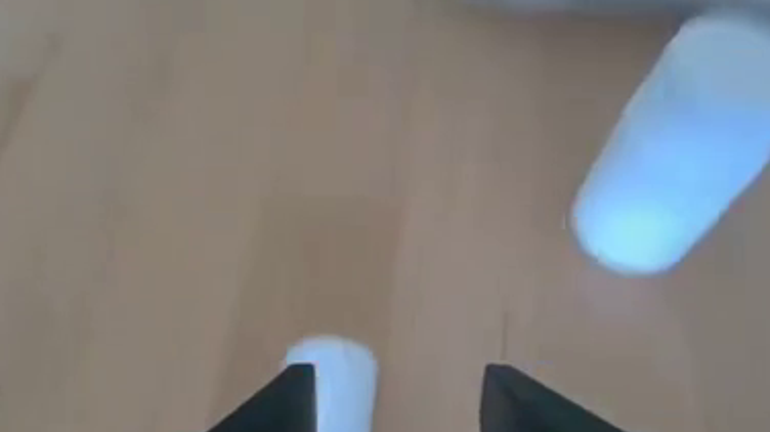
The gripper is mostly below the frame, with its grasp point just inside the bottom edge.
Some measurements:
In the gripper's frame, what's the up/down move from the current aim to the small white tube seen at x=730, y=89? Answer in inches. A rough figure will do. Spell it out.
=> two inches up
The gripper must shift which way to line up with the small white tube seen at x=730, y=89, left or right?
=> right
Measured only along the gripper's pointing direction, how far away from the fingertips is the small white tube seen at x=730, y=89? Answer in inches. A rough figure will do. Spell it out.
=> three inches
